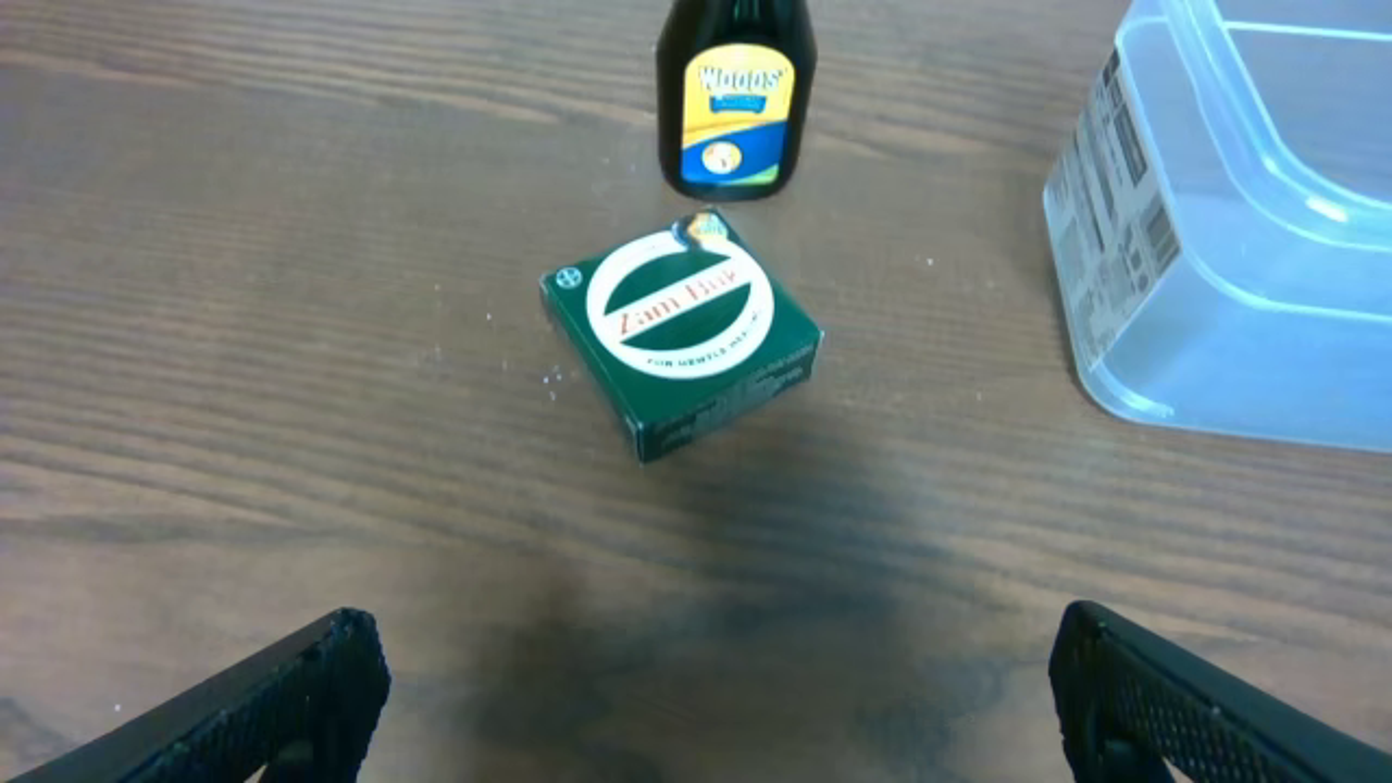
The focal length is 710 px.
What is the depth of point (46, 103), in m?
0.29
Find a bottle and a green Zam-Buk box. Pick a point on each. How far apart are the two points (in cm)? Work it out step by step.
Bottle: pixel (736, 46), depth ≈ 21.9 cm
Green Zam-Buk box: pixel (692, 336), depth ≈ 20.9 cm
Difference across the image ≈ 9.2 cm
Depth difference = 21.9 - 20.9 = 1.0 cm
Distance = √(difference across the image² + depth difference²) = √(9.2² + 1.0²) = 9.3 cm
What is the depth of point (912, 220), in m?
0.27
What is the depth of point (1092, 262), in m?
0.23
